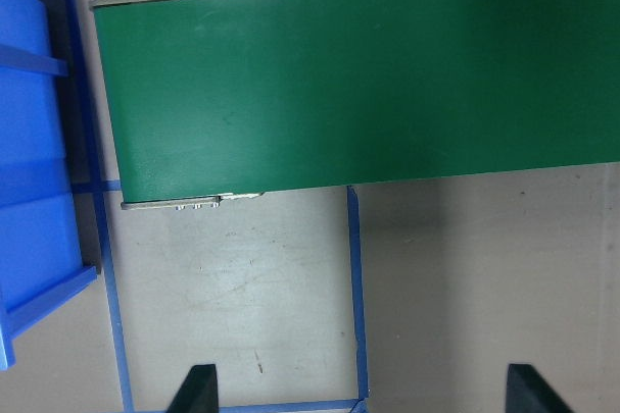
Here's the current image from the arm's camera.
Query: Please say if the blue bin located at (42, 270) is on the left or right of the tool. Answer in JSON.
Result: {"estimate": "left"}
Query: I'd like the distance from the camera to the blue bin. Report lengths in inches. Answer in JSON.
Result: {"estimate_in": 15.2}
